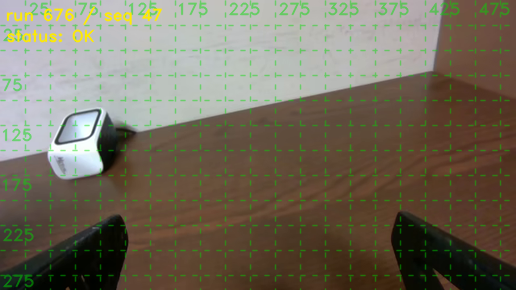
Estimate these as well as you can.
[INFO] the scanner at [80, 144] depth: 44.7 centimetres
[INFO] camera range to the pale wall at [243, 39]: 54.1 centimetres
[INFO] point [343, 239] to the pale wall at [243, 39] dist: 42.9 centimetres
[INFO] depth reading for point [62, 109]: 55.1 centimetres
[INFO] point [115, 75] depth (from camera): 53.4 centimetres
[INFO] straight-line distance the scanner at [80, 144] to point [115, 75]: 16.6 centimetres
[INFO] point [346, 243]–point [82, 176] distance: 45.6 centimetres
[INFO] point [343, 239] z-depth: 27.8 centimetres
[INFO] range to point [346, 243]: 27.3 centimetres
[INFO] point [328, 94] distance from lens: 62.0 centimetres
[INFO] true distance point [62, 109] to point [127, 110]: 13.3 centimetres
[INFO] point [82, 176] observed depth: 47.0 centimetres
